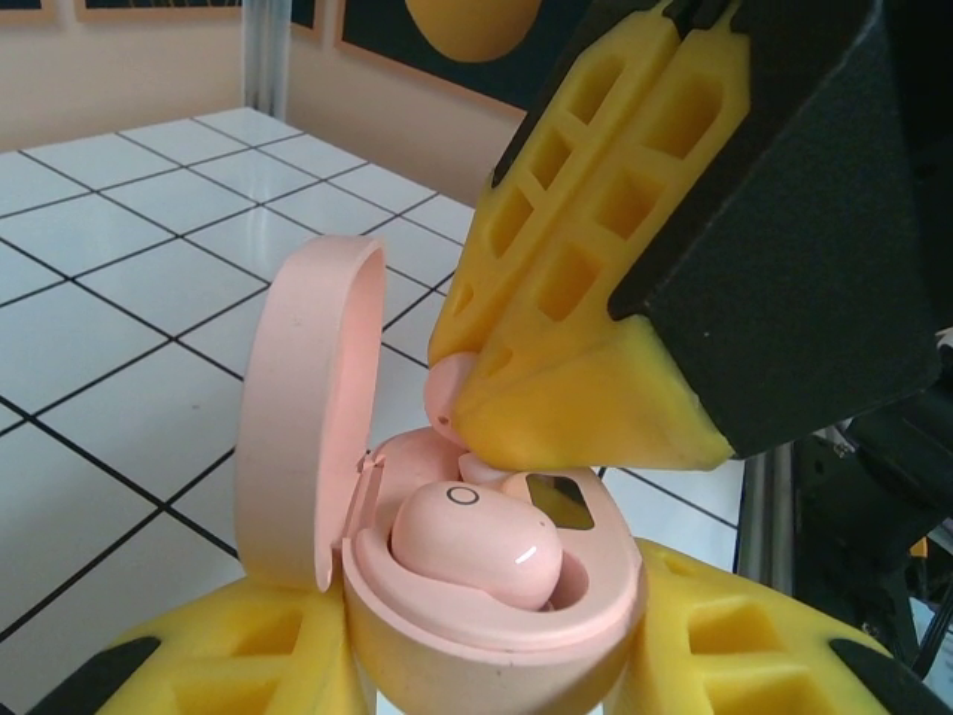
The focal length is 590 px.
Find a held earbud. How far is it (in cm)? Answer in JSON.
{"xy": [448, 399], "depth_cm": 9.5}
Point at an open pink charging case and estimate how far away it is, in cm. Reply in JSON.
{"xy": [492, 611], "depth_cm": 6.4}
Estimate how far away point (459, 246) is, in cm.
61.9
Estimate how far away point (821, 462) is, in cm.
46.7
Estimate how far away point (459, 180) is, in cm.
75.8
